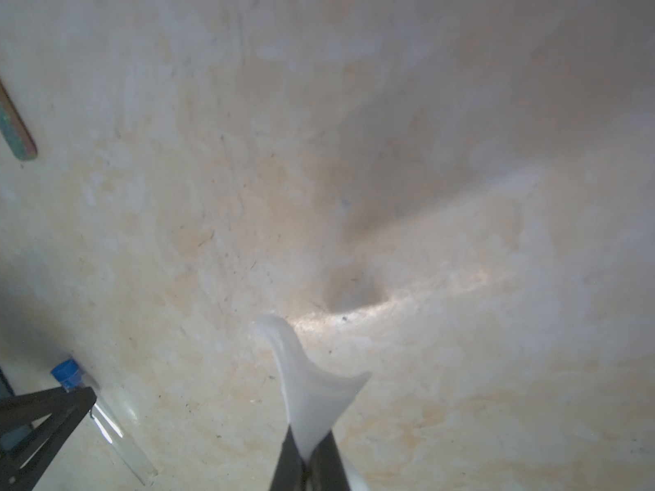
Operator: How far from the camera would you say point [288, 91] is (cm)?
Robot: 11.1 cm.
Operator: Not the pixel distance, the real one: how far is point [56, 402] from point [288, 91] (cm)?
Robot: 28.0 cm.
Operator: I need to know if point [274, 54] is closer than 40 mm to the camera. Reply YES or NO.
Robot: NO.
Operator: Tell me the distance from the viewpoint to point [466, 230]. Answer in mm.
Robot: 115 mm.
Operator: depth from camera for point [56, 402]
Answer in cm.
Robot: 20.0 cm.
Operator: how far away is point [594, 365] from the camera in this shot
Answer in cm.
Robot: 12.3 cm.
